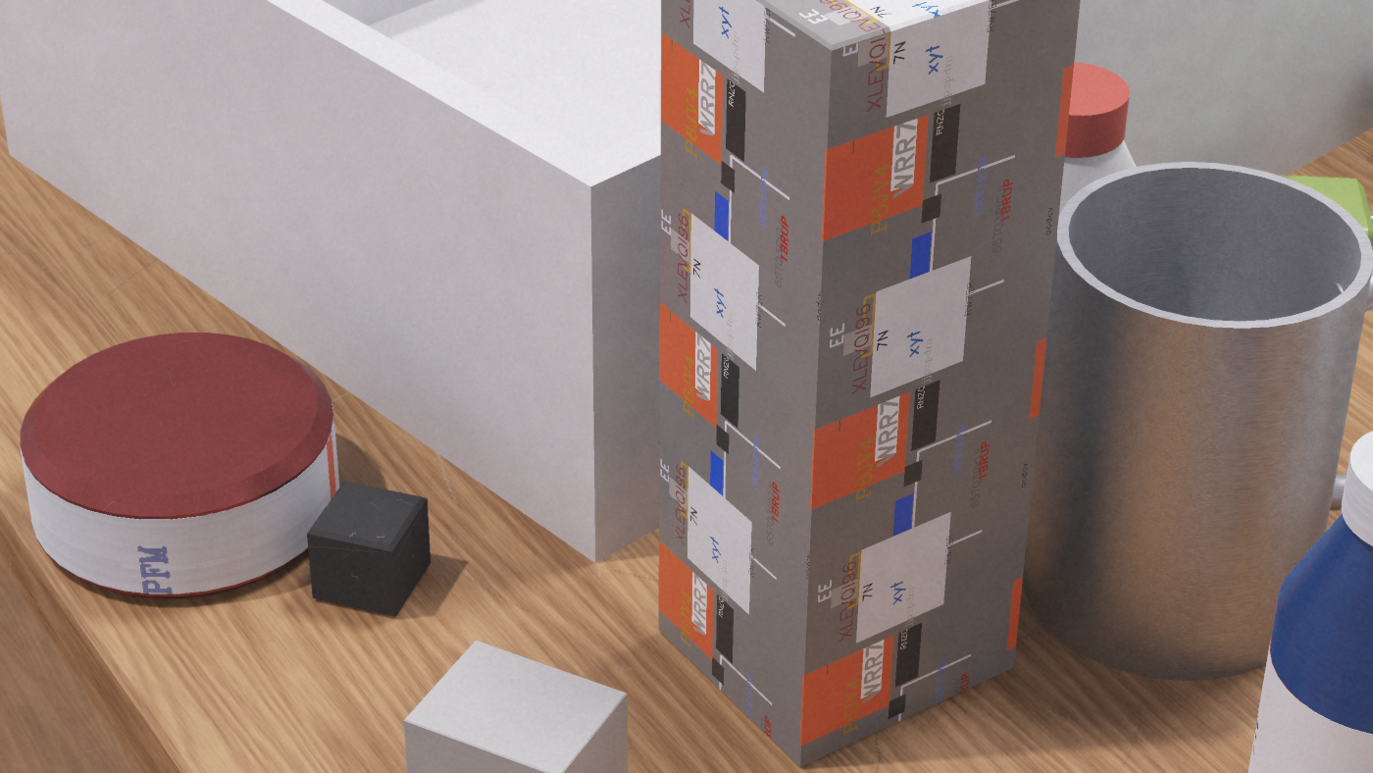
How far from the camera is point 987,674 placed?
2.371ft

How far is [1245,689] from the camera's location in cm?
72.3

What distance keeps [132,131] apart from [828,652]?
0.315m

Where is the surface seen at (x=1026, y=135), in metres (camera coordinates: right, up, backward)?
(0.077, 0.057, -0.629)

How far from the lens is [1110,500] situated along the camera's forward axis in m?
0.702

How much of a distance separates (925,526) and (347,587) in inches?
6.42

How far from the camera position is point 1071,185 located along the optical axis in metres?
0.750

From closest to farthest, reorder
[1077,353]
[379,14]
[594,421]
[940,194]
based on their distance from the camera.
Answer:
[940,194] < [1077,353] < [594,421] < [379,14]

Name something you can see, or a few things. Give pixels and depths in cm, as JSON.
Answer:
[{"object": "block", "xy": [369, 548], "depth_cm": 73.2}]

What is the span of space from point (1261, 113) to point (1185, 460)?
0.841ft

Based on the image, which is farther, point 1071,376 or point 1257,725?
point 1071,376

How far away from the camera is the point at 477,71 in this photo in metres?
0.988

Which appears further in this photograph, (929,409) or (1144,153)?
(1144,153)

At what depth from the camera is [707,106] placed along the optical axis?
631 millimetres

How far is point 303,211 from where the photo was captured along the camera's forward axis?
808 mm

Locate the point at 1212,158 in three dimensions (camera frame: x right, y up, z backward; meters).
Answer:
(0.170, 0.074, -0.900)

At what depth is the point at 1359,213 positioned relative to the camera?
2.860 feet

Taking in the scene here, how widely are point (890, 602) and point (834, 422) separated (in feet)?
0.216
